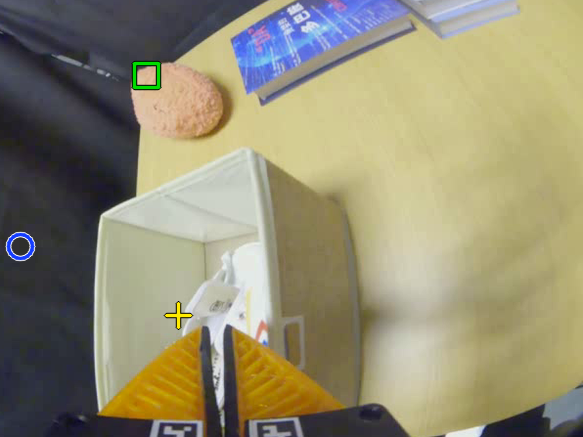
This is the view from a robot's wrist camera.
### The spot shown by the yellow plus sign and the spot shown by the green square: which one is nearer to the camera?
the spot shown by the yellow plus sign

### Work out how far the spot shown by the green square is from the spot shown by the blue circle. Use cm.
approximately 45.1 centimeters

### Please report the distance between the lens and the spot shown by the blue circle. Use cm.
approximately 45.5 centimeters

